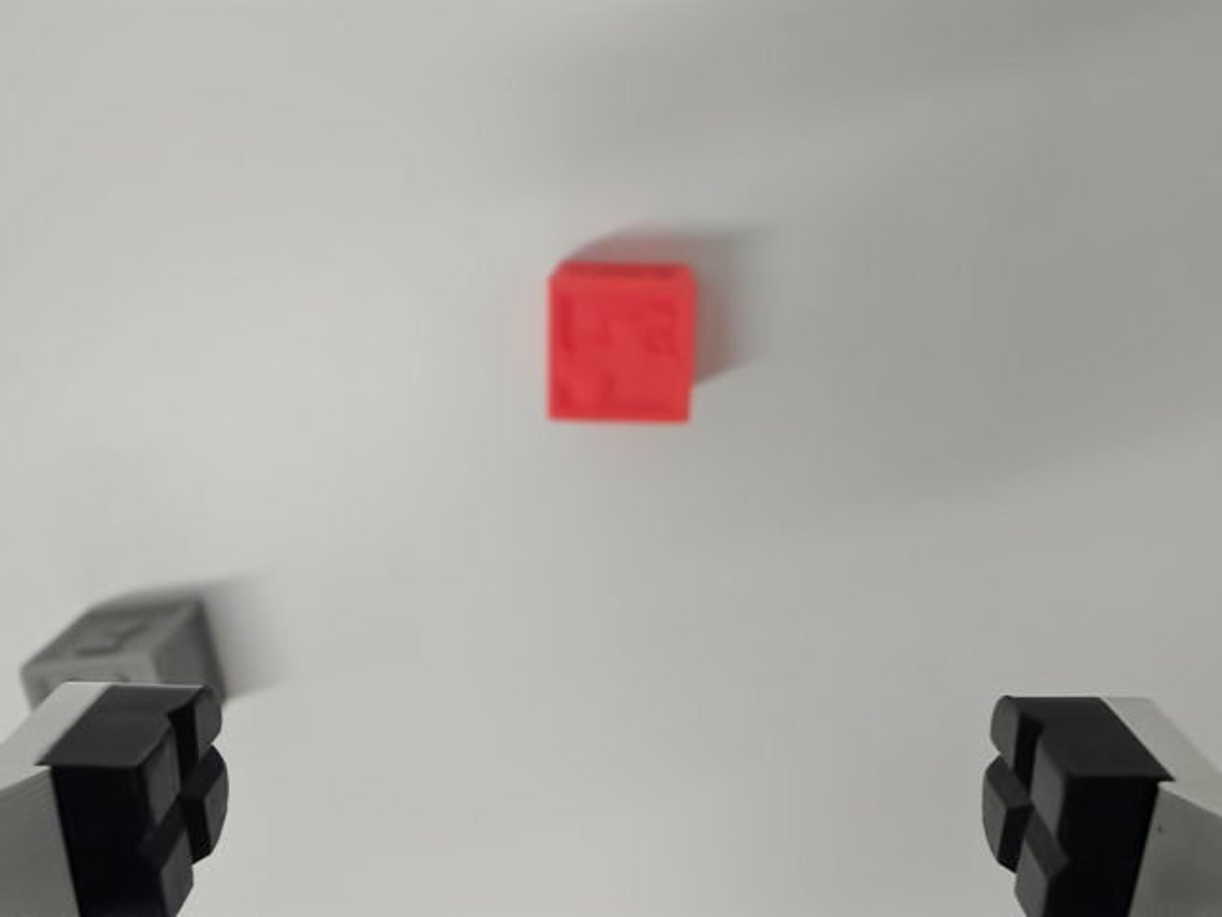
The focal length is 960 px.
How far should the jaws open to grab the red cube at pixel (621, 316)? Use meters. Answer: 0.053
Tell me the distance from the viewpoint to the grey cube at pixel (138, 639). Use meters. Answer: 0.407
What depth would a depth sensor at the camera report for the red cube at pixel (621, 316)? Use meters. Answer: 0.356
